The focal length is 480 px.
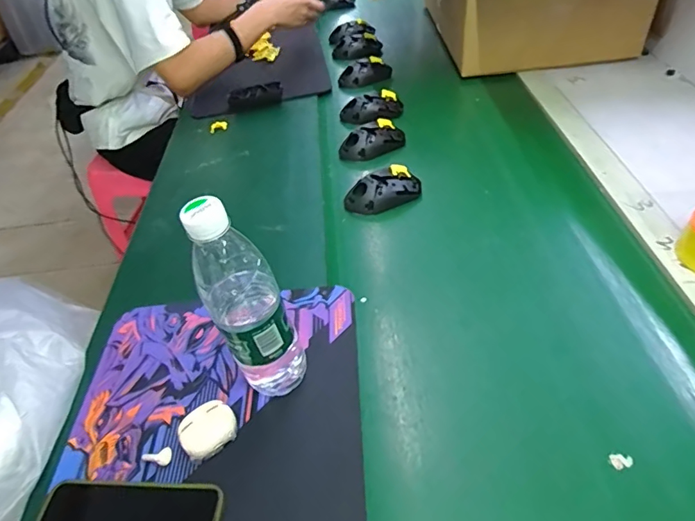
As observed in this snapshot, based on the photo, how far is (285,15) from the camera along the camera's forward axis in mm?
1091

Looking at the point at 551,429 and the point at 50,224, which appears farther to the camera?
the point at 50,224

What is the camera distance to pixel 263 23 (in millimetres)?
1059

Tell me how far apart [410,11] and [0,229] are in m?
1.782

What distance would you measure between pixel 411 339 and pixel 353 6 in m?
1.190

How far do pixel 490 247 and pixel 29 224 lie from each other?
1989mm

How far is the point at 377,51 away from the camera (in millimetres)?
1136

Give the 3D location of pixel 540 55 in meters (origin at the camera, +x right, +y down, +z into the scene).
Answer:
(0.381, -0.404, 0.950)

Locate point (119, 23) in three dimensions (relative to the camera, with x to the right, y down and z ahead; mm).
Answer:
(-484, -503, 1023)

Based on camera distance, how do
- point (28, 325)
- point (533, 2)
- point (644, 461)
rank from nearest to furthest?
point (644, 461)
point (28, 325)
point (533, 2)

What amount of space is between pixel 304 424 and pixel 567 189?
0.512 meters

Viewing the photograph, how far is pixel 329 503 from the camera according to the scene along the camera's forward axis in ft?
1.387

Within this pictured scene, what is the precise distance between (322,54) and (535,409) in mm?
941

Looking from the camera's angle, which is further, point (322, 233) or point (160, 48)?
point (160, 48)

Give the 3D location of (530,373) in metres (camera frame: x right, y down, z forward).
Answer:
(0.188, 0.116, 0.496)

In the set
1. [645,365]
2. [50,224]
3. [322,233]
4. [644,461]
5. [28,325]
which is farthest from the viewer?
[50,224]

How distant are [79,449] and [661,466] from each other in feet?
1.786

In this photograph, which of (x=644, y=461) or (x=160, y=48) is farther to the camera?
(x=160, y=48)

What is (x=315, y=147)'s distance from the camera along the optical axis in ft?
2.796

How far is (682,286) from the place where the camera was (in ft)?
1.841

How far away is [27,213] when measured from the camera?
200.3 cm

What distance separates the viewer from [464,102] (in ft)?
3.053

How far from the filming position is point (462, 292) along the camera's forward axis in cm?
58.6
